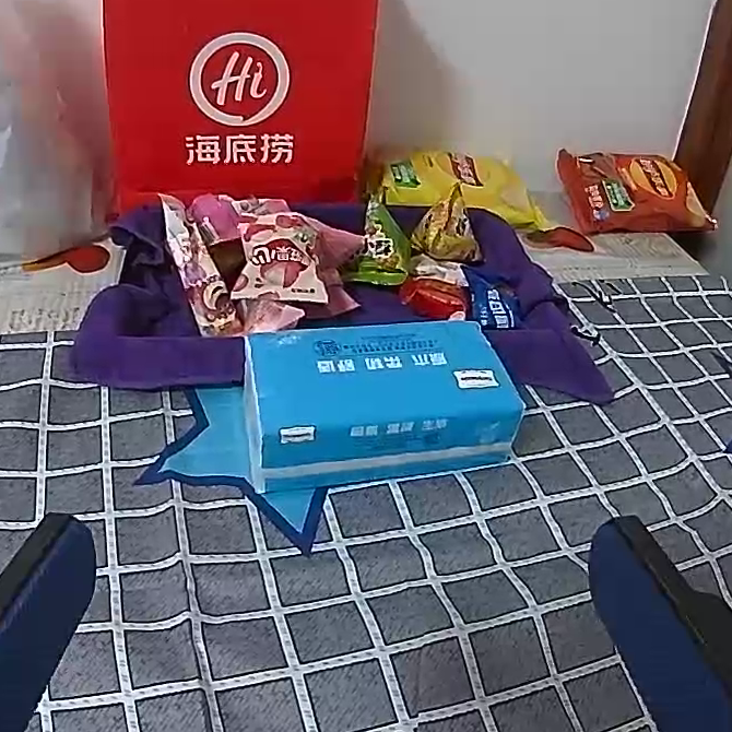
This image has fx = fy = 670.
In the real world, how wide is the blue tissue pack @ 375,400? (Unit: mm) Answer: 94 millimetres or so.
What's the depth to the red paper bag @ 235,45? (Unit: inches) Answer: Roughly 20 inches from the viewpoint.
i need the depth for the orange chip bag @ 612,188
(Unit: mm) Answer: 707 millimetres from the camera.
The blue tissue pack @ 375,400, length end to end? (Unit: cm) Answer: 16 centimetres or so.
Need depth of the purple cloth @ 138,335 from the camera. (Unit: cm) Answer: The camera is 47 centimetres from the purple cloth @ 138,335.
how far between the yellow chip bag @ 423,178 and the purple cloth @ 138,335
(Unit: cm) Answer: Somewhere around 33 centimetres.
